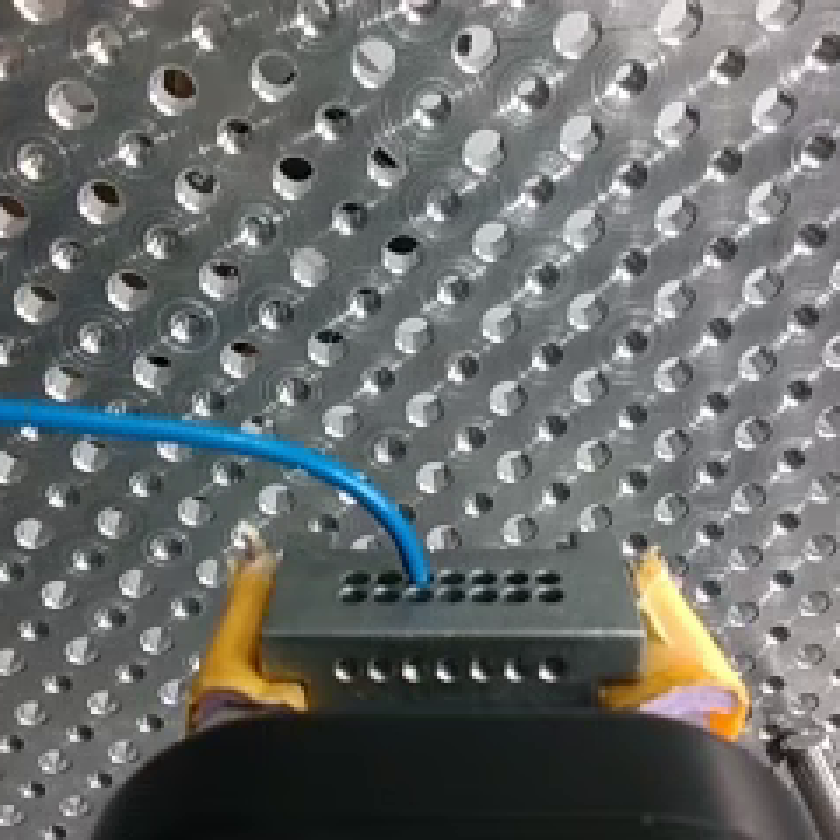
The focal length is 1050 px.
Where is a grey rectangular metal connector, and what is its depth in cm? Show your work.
Position in the image: (516, 635)
Endpoints: (264, 628), (642, 628)
Size in pixels = 642 - 264 = 378 px
Real size ≈ 4.0 cm
Distance = focal length × real size / size in pixels = 1050 × 4.0 / 378 = 11.1 cm
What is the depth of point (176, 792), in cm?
7.8
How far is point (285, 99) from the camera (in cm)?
21.1
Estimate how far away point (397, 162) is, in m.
0.220
